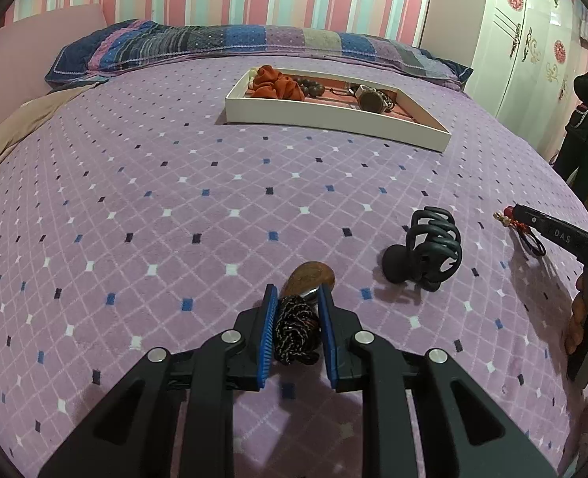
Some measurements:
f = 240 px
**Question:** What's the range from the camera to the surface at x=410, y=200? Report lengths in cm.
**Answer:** It's 21.6 cm away.

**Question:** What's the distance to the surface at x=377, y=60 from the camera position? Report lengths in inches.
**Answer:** Roughly 33.6 in from the viewpoint.

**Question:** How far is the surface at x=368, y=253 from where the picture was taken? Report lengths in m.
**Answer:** It's 0.165 m away.

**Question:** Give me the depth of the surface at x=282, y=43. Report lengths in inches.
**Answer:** The depth is 30.0 in.

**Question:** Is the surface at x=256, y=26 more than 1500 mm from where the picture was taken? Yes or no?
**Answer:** No.

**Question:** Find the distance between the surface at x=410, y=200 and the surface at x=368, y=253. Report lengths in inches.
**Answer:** About 3.6 in, straight-line.

